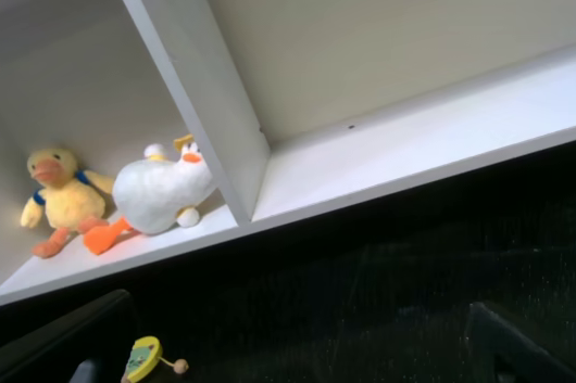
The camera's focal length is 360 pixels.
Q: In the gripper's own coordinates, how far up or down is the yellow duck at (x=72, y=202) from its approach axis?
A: down: 0.139m
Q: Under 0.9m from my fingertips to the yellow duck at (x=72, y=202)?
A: yes
